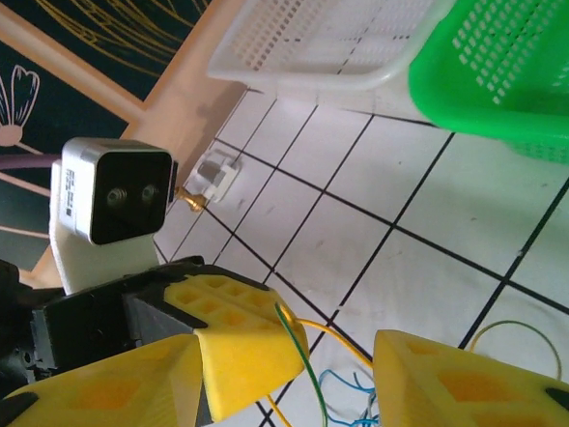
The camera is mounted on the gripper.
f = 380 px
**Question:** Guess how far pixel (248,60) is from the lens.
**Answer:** It's about 54.0 cm away.

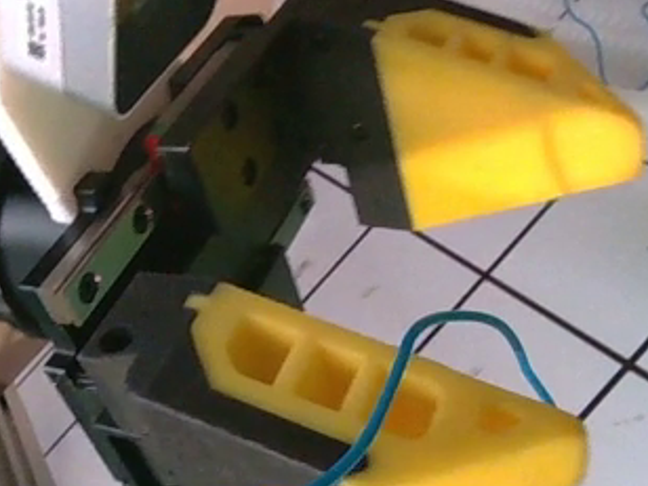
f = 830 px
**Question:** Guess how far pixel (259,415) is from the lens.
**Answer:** It's about 12.4 cm away.

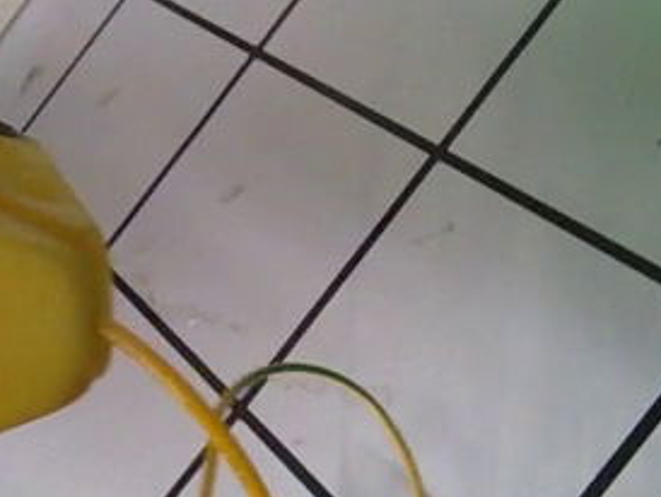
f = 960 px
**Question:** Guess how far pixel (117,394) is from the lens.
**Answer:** It's about 32.4 cm away.

